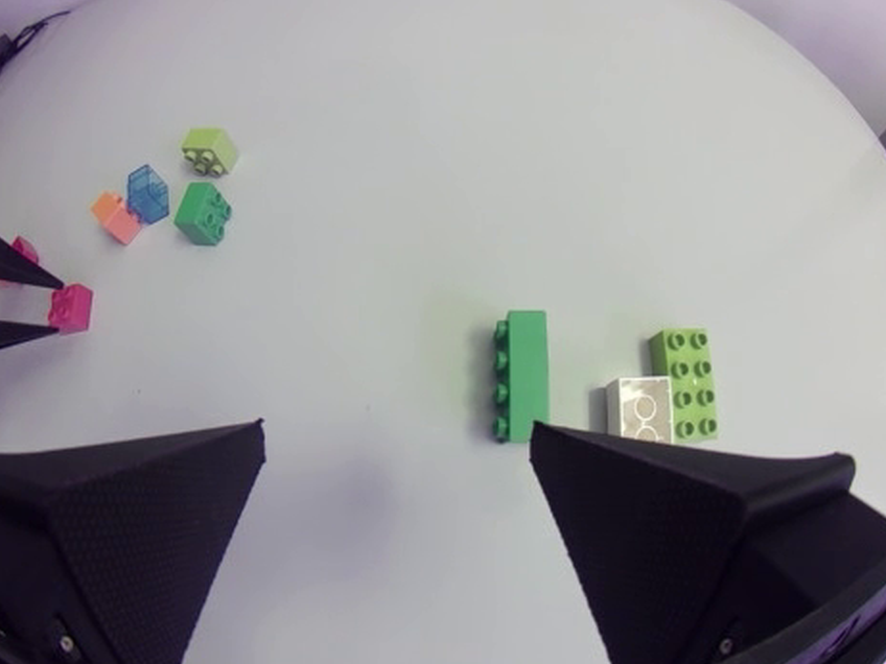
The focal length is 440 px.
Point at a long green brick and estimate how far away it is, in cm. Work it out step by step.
Pixel: (526, 373)
Endpoints: (521, 311), (521, 442)
Span in the image = 442 − 311 = 131 px
Actual span ≈ 6.1 cm
Depth = focal length × actual span ÷ span in the image = 440 × 6.1 ÷ 131 = 20.5 cm
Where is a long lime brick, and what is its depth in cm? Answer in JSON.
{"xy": [689, 375], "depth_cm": 19.6}
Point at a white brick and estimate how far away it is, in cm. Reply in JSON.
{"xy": [641, 405], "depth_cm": 19.6}
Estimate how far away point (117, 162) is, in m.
0.32
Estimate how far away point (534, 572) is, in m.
0.19
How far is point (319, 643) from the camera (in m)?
0.19
